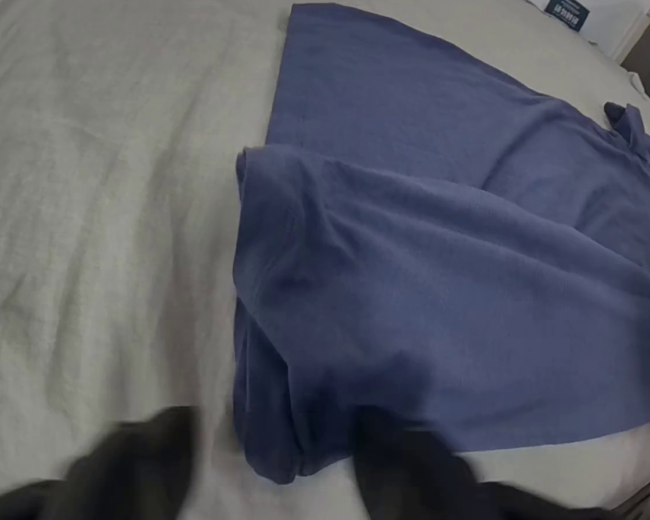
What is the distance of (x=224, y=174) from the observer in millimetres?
156

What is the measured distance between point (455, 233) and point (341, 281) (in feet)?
0.25

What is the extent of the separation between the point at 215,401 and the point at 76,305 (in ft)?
0.24

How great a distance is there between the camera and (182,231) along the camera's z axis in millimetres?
138

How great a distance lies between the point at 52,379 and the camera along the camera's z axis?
96 mm

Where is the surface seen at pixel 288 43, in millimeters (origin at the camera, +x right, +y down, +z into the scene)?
(-23, -168, 219)

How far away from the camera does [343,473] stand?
11.7 cm

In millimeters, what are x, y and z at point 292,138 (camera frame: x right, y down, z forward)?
(-17, -68, 175)

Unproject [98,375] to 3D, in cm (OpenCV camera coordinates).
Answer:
(-8.8, 4.7, 10.4)

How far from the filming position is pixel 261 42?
214mm

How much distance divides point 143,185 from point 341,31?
0.22 m

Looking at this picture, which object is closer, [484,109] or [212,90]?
[212,90]

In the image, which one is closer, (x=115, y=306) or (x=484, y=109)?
(x=115, y=306)

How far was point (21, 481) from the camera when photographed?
0.07m

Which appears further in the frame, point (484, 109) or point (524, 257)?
point (484, 109)

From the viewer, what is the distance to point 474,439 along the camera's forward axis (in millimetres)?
157

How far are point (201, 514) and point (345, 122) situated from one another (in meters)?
0.21

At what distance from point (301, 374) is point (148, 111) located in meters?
0.17

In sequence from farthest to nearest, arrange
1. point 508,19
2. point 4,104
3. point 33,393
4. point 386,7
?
point 508,19 → point 386,7 → point 4,104 → point 33,393

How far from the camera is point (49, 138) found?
14.0cm

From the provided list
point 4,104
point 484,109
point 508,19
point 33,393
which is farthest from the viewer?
point 508,19

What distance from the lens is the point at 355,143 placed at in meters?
0.18

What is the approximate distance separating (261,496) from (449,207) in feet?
0.57
